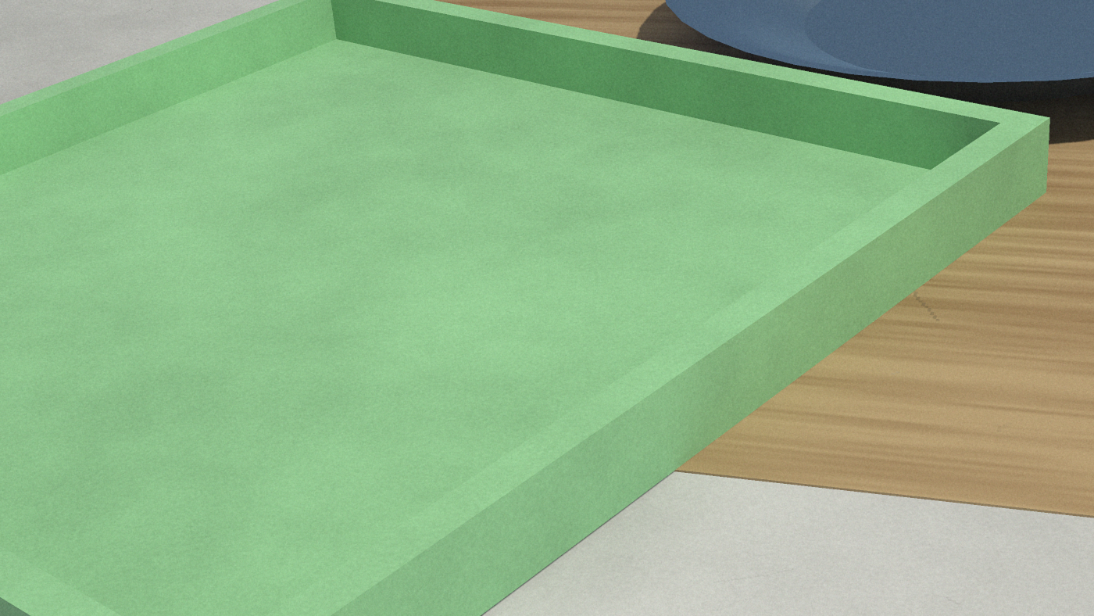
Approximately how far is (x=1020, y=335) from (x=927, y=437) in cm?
4.1

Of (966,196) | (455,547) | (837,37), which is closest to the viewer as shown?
(455,547)

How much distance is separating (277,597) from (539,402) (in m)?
0.07

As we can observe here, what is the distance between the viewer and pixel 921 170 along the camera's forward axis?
397 millimetres

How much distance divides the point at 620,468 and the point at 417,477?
0.04 meters

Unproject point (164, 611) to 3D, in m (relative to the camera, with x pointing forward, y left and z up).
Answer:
(0.272, 0.059, -0.047)

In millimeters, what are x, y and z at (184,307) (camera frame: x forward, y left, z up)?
(367, 75, 0)

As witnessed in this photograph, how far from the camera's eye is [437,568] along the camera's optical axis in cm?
25.9

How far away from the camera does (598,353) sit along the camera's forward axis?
13.15 inches

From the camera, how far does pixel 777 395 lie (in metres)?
0.32

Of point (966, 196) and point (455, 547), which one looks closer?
point (455, 547)

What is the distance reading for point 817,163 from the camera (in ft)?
1.33

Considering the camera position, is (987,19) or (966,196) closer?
(966,196)

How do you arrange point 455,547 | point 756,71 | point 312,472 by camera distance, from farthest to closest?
point 756,71
point 312,472
point 455,547

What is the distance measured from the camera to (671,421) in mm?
297

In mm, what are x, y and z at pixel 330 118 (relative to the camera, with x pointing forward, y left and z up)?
(459, 56, 49)

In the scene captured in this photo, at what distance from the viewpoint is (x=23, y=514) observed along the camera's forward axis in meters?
0.30

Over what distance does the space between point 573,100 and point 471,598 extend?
0.21 meters

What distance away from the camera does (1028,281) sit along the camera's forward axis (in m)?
0.35

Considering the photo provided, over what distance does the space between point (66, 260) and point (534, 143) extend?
0.12 m

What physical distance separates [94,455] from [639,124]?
0.17 meters

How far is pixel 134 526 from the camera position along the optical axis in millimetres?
294

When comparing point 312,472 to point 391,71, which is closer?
point 312,472
